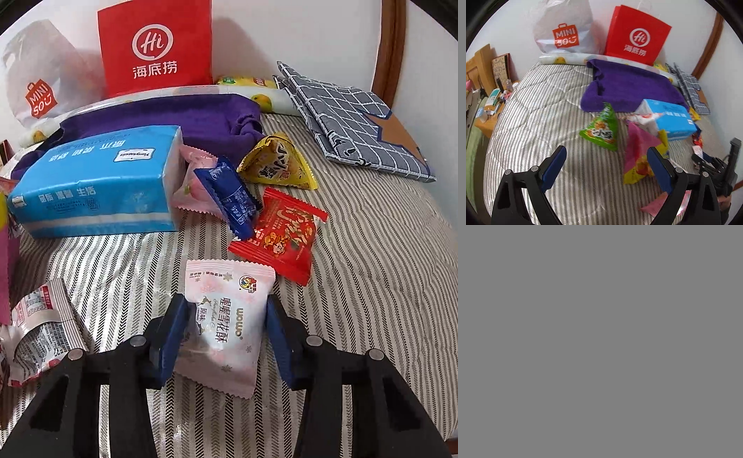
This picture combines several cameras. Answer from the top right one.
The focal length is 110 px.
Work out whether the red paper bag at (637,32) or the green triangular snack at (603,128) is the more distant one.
the red paper bag
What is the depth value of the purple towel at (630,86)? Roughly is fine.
33 centimetres
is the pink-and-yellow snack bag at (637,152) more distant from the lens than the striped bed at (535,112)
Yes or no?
no
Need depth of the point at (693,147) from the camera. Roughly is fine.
24 centimetres
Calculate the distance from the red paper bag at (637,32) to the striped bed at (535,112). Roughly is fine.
44 centimetres
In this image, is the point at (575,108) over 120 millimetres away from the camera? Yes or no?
yes
